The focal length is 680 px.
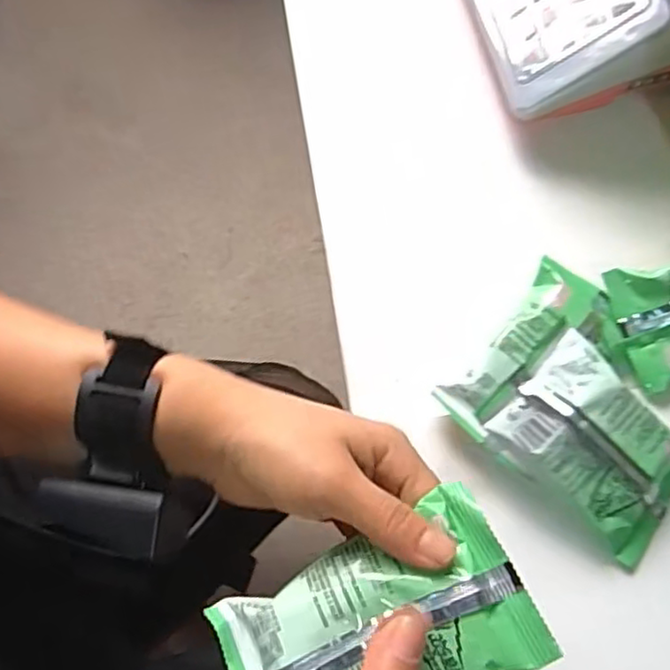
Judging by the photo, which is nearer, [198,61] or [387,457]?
[387,457]

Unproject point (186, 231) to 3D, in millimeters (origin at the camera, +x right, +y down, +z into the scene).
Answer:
(-210, -142, 977)

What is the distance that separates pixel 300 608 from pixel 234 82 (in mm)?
922

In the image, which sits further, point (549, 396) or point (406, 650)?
point (549, 396)

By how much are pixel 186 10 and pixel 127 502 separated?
0.999 meters

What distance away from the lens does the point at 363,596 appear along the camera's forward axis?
27.1cm

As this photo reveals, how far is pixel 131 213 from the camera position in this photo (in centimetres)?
99.4

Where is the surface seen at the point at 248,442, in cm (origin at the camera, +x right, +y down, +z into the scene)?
(-3.7, 4.7, 28.4)

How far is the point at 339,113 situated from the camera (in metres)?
0.730

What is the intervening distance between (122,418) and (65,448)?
0.142 ft

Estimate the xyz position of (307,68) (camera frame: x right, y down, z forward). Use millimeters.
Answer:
(-28, -271, 733)

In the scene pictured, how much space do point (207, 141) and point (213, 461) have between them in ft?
2.680

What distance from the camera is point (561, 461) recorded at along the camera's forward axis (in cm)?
38.5

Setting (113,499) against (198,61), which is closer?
(113,499)

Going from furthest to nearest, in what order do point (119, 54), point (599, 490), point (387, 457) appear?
point (119, 54), point (599, 490), point (387, 457)

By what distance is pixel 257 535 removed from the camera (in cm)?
47.9

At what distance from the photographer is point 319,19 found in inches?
28.00

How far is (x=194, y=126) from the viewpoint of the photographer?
3.406 feet

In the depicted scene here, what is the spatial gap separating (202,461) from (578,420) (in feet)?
0.715

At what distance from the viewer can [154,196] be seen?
1002 millimetres

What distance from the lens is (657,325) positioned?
42.6cm

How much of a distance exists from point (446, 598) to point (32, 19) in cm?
112.0

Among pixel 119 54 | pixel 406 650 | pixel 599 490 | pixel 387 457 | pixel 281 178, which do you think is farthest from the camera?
pixel 119 54
